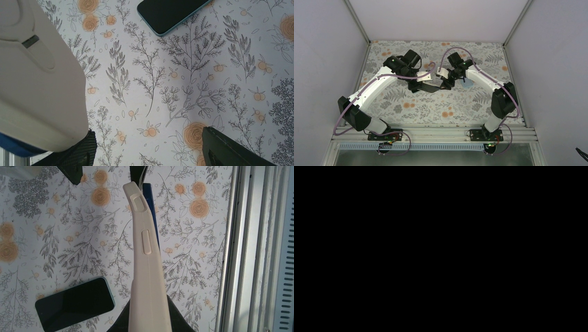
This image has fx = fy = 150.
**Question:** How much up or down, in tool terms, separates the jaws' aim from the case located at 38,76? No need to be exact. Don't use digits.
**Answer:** up: two inches

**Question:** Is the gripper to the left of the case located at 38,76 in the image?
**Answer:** no

